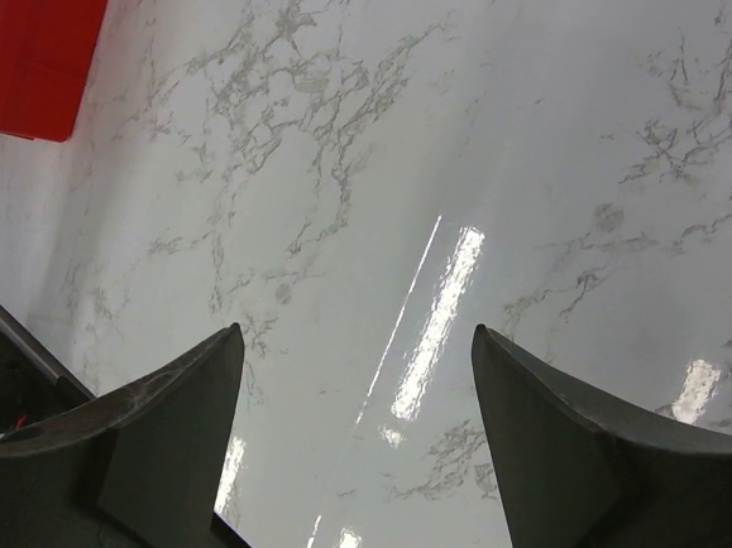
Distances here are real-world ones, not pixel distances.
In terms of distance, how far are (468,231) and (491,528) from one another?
0.154 m

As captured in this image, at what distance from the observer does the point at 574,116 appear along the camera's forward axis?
23.7cm

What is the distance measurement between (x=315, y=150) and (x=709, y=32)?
0.682 ft

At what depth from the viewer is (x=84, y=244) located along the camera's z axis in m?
0.434

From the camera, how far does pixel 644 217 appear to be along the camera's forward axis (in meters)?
0.222

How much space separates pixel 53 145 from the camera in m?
0.463

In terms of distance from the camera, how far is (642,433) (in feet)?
0.239

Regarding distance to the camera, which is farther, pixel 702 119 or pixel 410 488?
pixel 410 488

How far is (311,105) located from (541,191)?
0.510 feet

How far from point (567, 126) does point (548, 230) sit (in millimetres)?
51

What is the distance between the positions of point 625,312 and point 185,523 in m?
0.201

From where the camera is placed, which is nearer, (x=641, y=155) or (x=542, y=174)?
(x=641, y=155)

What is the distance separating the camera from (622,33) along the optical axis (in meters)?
0.227

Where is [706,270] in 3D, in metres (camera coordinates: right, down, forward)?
(0.145, -0.001, 0.210)

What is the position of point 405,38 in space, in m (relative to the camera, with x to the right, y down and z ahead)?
(0.023, -0.136, 0.283)

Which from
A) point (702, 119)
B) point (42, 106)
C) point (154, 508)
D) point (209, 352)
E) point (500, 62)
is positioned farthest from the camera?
point (42, 106)

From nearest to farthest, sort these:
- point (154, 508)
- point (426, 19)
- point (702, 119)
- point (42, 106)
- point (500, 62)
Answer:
1. point (154, 508)
2. point (702, 119)
3. point (500, 62)
4. point (426, 19)
5. point (42, 106)

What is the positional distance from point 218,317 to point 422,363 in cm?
15.8

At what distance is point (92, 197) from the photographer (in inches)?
16.89

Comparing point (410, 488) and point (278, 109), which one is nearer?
point (410, 488)

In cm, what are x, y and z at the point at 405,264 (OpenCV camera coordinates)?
(2.2, -0.5, 28.0)

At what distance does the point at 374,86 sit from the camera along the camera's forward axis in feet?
0.957

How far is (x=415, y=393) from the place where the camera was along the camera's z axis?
275 mm
